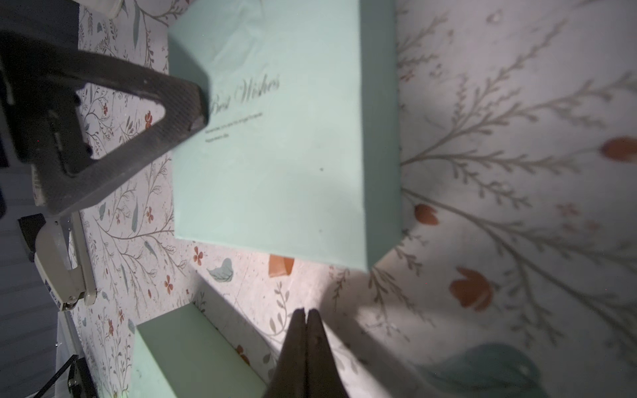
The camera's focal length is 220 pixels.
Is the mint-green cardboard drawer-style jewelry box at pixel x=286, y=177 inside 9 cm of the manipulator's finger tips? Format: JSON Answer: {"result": true}
